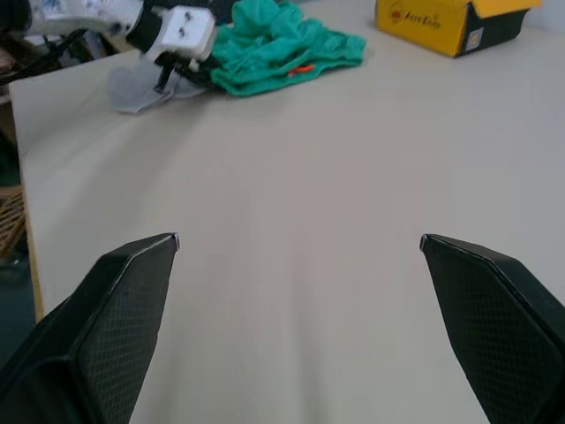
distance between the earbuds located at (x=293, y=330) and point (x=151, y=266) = Not in this picture
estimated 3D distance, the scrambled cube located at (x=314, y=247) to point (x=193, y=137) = Scrambled cube not found
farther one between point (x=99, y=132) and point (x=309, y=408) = Point (x=99, y=132)
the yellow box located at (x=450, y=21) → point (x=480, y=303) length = 21 in
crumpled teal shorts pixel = (x=287, y=45)
